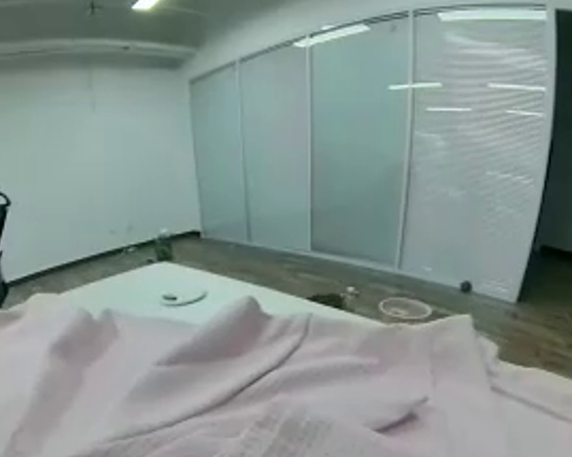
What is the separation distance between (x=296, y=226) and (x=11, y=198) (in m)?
3.546

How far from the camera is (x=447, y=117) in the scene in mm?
2688

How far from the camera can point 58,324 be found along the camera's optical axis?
10.06 inches

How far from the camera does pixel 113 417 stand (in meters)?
0.145

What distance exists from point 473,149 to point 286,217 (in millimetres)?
2157

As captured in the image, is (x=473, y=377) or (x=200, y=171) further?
(x=200, y=171)

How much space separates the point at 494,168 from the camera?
97.09 inches

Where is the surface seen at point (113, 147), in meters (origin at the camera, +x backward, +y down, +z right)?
(-4.354, -1.231, -2.312)

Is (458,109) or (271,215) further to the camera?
(271,215)

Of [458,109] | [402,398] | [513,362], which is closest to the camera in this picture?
[402,398]

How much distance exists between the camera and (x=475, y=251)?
2.607m

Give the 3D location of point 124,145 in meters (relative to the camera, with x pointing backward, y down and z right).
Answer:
(-4.452, -1.263, -2.199)

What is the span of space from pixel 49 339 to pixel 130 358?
0.084 m

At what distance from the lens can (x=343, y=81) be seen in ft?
10.808

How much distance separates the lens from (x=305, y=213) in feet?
12.464

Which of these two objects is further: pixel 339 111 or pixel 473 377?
pixel 339 111

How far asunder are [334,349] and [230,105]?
15.003 ft

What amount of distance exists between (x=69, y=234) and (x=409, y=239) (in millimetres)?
4152

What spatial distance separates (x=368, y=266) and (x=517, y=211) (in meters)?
1.501

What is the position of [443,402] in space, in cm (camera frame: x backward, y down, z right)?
(-15.3, 9.4, 9.4)

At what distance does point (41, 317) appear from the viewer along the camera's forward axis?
0.292m

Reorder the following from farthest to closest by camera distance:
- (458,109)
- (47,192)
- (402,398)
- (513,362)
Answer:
(47,192) > (458,109) > (513,362) > (402,398)

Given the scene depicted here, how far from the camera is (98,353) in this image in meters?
0.230
